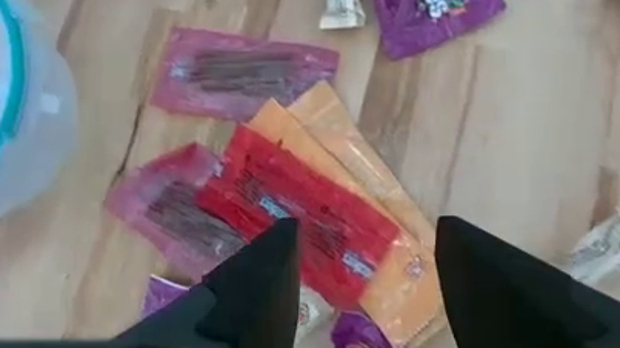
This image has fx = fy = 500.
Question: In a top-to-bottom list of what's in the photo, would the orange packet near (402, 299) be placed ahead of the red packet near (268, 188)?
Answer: No

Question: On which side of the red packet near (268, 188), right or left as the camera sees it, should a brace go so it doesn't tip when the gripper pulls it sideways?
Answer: Right

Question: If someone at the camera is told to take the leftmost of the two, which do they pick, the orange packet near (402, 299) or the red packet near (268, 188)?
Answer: The red packet

